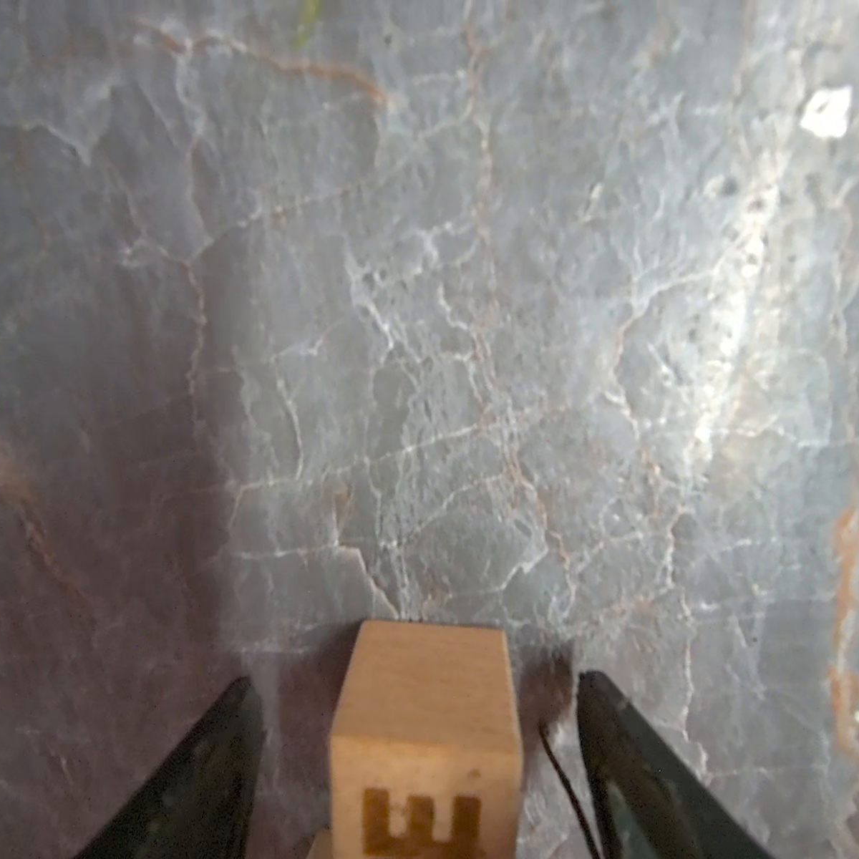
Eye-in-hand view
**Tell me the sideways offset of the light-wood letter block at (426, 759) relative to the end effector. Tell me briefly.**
About 1 millimeter to the right, I think.

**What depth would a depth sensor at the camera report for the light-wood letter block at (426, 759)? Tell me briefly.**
Looks like 72 millimeters.

